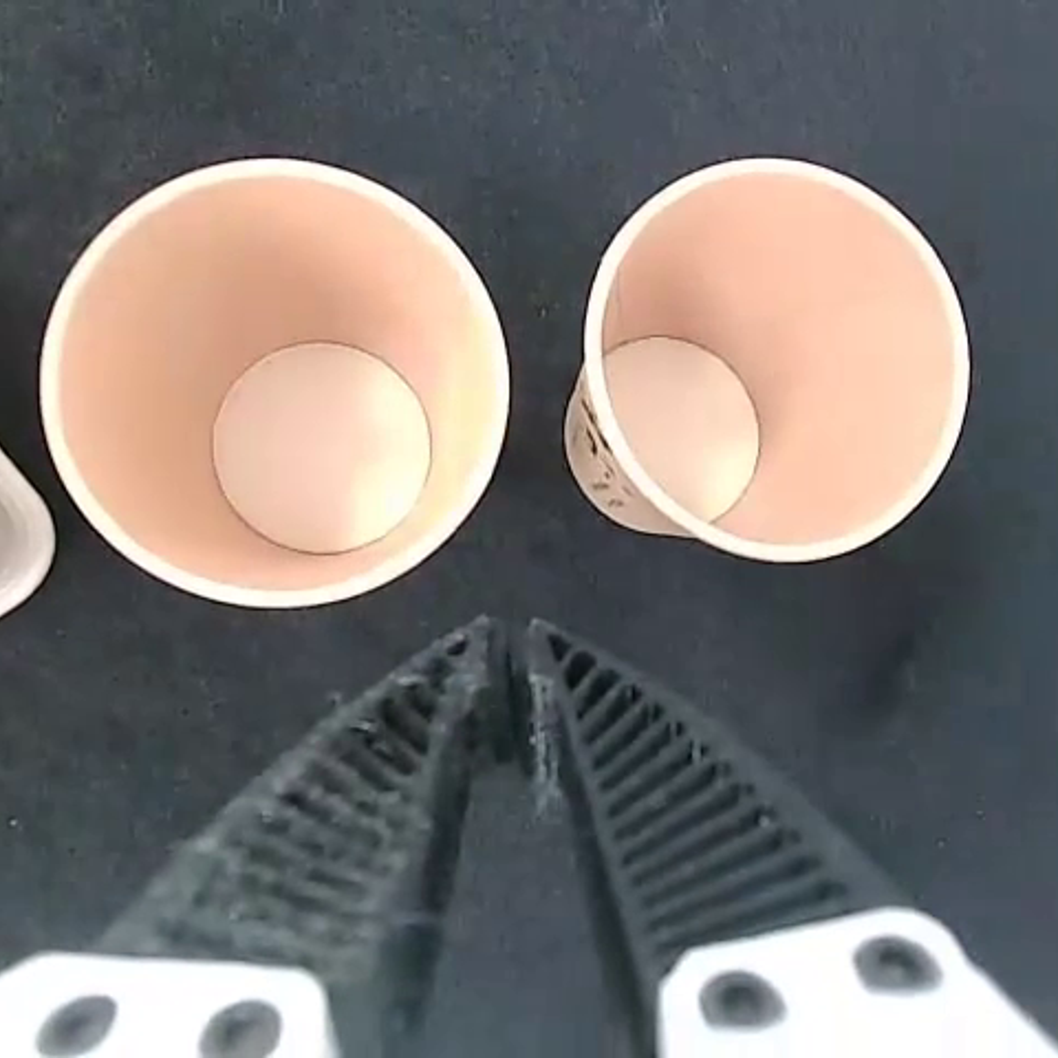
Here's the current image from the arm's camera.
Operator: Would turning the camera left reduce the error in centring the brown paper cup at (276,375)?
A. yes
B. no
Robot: A
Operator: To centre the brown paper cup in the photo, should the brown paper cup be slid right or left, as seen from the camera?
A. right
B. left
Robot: A
